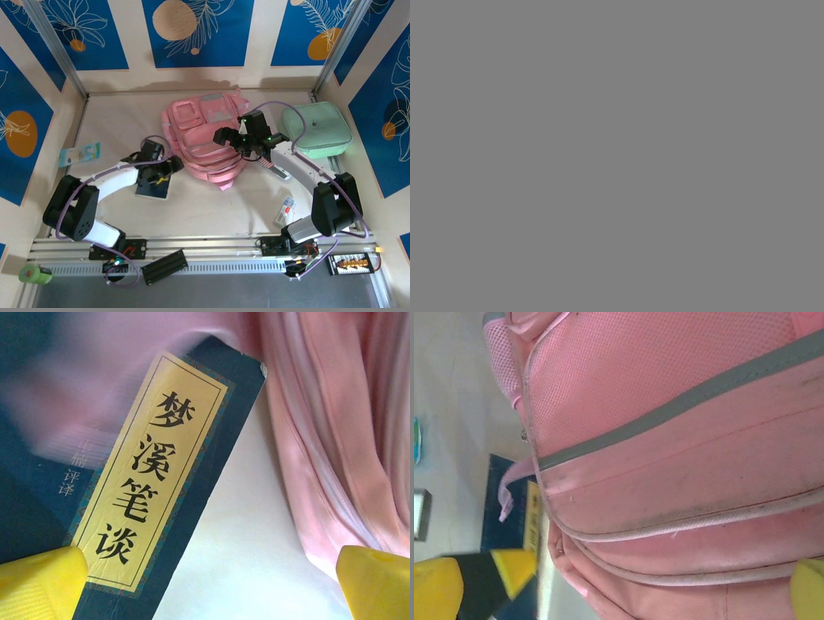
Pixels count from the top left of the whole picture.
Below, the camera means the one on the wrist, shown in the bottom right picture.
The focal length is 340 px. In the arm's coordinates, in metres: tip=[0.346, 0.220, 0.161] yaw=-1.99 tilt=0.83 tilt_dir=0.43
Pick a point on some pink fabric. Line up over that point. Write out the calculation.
Pink fabric: at (710, 419)
Where the gripper would land: (732, 535)
Offset right in the image ≈ -0.003 m
Offset up in the image ≈ 0.050 m
Image right, in the arm's axes = (cos(yaw), sin(yaw)) = (cos(-1.99), sin(-1.99)) = (-0.407, -0.913)
Image up, in the arm's axes = (-sin(yaw), cos(yaw)) = (0.913, -0.407)
Move = offset right × image right + offset up × image up = -0.003 × (-0.407, -0.913) + 0.050 × (0.913, -0.407) = (0.047, -0.018) m
Target = tip + move = (0.346, 0.220) + (0.047, -0.018) = (0.393, 0.202) m
Distance to move = √(0.047² + (-0.018)²) = 0.050 m
Already lined up (within 0.02 m)? 0.050 ≥ 0.02, so no
